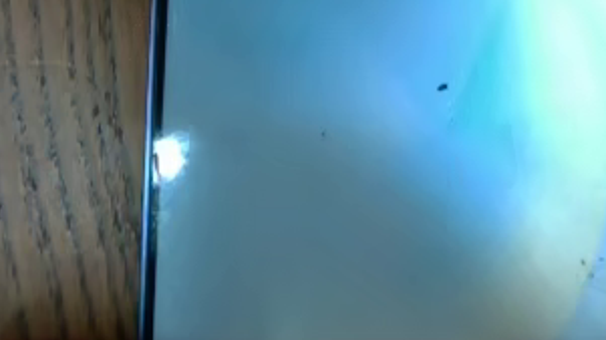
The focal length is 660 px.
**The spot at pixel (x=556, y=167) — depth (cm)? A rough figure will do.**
10 cm

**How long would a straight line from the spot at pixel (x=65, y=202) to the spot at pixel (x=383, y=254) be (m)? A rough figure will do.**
0.05 m

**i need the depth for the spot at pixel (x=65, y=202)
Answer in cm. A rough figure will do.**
10 cm

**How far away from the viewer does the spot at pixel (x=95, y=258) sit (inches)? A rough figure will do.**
4 in

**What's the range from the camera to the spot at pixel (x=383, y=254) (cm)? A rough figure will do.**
10 cm

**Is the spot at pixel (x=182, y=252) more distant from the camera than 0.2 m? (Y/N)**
N

